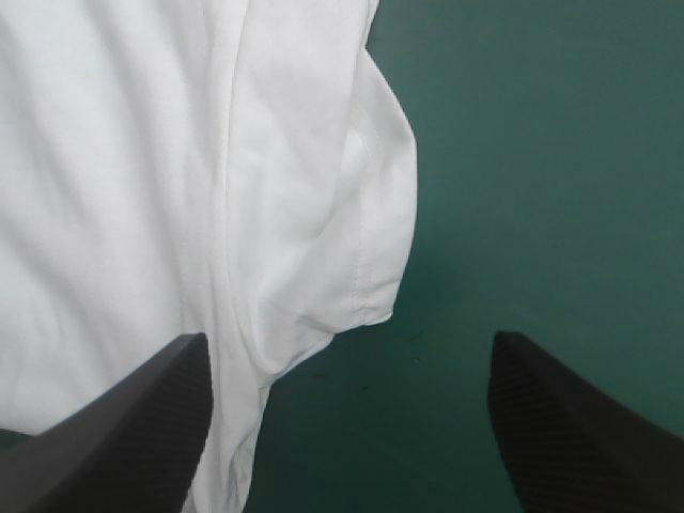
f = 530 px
The end effector points straight at the T-shirt near x=129, y=160 after shifting 88 mm left and 24 mm up.
Only counting the approach direction, the T-shirt near x=129, y=160 is forward of the fingertip plane by 110 mm.
